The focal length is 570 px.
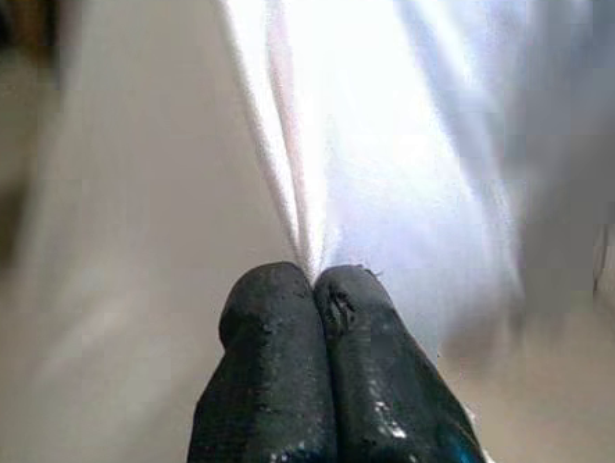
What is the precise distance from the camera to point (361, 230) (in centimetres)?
11.4

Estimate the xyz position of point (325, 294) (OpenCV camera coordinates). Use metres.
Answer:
(0.003, 0.009, 0.083)

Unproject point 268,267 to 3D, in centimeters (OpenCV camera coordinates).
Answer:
(-0.7, 0.6, 9.3)

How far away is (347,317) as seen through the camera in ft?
0.248

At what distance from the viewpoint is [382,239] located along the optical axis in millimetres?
118

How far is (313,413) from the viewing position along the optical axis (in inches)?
2.38

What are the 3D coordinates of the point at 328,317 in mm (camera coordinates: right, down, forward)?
(3, 12, 78)

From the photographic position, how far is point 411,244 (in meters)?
0.124

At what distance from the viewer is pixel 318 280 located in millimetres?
89

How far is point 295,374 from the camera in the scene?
2.52 inches

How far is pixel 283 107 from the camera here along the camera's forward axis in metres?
0.100

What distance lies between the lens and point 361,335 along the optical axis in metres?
0.071

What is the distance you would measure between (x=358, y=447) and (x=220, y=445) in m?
0.015
